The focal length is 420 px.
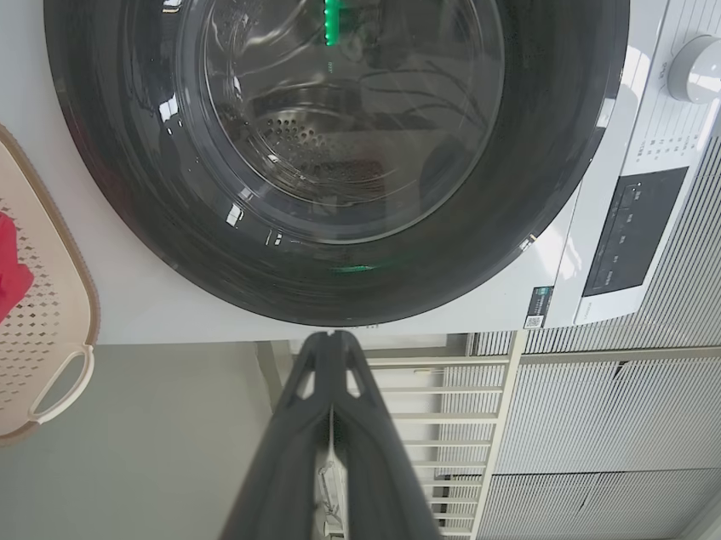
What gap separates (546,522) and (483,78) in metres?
2.927

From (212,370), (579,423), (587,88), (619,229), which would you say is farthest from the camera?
(579,423)

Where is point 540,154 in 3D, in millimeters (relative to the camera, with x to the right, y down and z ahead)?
(166, -105, 400)

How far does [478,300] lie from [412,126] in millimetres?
224

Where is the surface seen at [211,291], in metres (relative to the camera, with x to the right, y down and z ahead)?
(-0.166, 0.025, 0.457)

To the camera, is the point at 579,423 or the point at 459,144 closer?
the point at 459,144

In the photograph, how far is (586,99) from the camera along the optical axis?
371 millimetres

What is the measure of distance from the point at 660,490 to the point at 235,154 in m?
2.923

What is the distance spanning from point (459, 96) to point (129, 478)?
858 mm

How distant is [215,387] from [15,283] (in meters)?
0.976

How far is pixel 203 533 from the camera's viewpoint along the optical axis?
1.027m

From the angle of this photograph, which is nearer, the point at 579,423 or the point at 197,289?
the point at 197,289

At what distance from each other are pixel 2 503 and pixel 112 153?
48.2 cm

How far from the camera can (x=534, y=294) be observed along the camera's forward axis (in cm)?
52.2

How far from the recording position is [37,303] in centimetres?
48.5

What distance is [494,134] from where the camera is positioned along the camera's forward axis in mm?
410

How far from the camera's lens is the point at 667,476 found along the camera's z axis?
221.7cm

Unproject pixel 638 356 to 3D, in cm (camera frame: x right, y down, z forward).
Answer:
(121.2, 38.2, 183.1)

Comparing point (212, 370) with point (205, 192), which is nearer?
point (205, 192)

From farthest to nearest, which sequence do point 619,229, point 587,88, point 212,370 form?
point 212,370 → point 619,229 → point 587,88

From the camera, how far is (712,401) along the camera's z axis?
1.942 metres

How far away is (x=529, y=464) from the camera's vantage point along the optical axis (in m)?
2.232

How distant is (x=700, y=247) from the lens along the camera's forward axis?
1560mm
